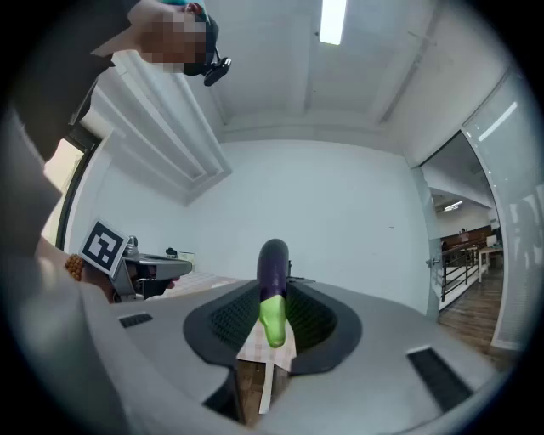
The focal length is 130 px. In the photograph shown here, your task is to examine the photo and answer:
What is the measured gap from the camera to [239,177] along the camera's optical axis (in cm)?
123.2

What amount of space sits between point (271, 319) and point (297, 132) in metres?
1.65

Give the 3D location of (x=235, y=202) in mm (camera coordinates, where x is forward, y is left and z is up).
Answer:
(1174, 358, 128)

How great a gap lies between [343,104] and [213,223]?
8.752 ft

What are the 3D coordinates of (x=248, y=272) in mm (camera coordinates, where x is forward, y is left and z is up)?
(1020, 206, -475)

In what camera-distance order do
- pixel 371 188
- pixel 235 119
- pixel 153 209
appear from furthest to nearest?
pixel 235 119
pixel 371 188
pixel 153 209

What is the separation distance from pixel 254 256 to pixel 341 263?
2.411 feet

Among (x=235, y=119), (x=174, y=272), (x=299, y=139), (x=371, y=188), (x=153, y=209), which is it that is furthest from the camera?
(x=235, y=119)

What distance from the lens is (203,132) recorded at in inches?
34.72

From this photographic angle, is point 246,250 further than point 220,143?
No

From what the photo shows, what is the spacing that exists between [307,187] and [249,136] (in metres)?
0.93

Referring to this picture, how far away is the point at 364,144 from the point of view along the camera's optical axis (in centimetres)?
121.6

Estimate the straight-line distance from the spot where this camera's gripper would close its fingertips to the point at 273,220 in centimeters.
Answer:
99.6

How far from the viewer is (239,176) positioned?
1.24 meters

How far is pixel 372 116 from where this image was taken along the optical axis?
146.5 cm

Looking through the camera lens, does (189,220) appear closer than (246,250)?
No

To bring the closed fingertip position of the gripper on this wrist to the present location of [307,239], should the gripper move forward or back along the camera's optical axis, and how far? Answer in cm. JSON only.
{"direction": "forward", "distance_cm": 93.3}

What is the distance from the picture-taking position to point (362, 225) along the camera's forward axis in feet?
3.33

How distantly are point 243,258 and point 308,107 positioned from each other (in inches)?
87.01

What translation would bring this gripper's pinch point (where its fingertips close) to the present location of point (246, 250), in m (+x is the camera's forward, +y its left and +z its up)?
(0.958, 0.217, -0.239)

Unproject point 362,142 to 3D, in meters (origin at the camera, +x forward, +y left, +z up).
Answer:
(1.224, -1.071, 0.886)

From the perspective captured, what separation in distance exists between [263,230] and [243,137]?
3.729ft

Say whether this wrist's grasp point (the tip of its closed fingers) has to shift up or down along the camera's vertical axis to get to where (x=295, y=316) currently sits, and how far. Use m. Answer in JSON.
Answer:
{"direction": "down", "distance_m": 0.024}

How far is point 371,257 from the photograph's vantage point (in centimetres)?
94.1

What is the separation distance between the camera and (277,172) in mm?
1204

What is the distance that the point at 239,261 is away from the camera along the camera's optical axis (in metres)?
1.05

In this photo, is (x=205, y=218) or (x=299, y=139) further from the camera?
(x=299, y=139)
